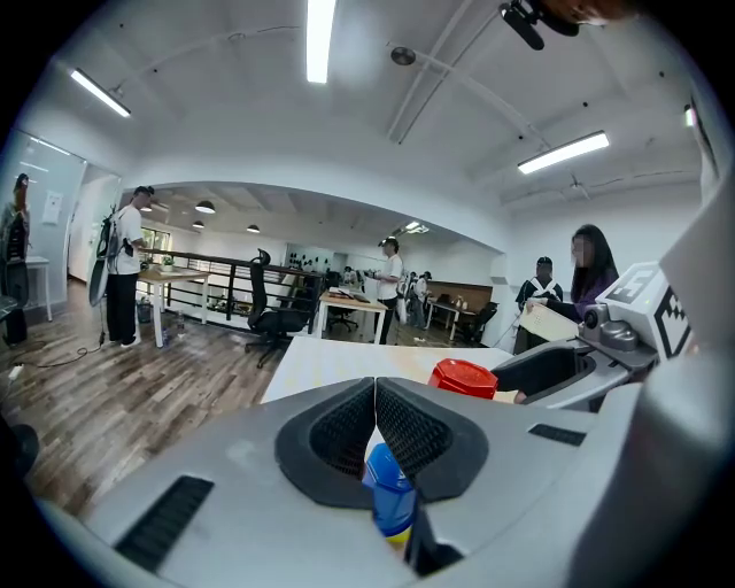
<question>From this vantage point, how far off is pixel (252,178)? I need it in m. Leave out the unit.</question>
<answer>1.91</answer>
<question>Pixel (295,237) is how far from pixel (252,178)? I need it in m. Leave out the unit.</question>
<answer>2.57</answer>
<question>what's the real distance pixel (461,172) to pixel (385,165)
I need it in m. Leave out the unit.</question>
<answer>1.49</answer>
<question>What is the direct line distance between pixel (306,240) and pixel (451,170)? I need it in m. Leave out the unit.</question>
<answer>3.86</answer>
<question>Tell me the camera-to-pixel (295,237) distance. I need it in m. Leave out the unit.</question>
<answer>4.45</answer>
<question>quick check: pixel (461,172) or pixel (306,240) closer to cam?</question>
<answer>pixel (461,172)</answer>
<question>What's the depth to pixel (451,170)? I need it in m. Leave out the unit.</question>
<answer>2.56</answer>
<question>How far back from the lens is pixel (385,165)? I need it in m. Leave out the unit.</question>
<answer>2.32</answer>
